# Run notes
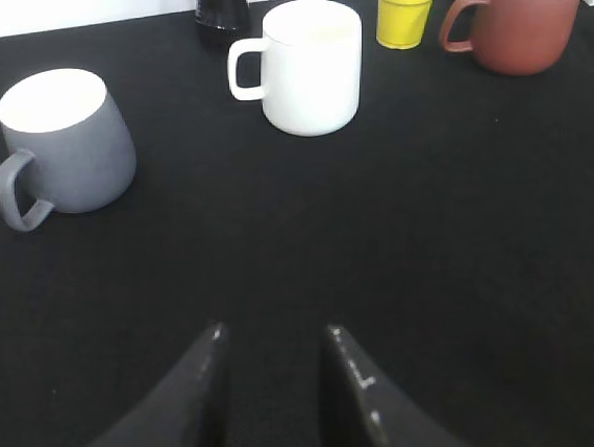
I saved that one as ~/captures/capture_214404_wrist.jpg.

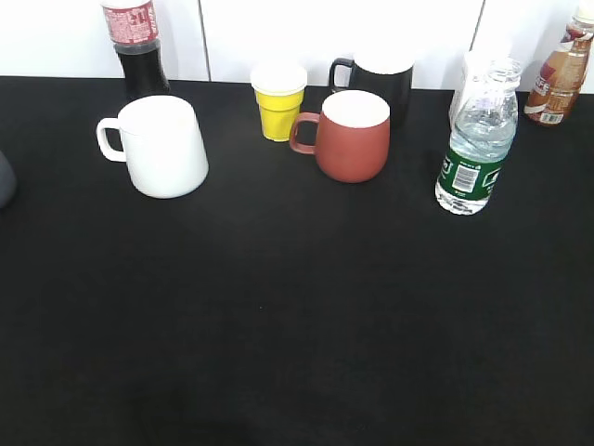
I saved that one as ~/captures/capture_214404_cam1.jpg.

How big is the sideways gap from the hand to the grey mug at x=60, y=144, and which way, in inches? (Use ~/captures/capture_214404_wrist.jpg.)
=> Roughly 5.6 inches to the left.
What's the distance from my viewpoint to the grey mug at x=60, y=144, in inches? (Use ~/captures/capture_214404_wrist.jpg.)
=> It's 14.0 inches away.
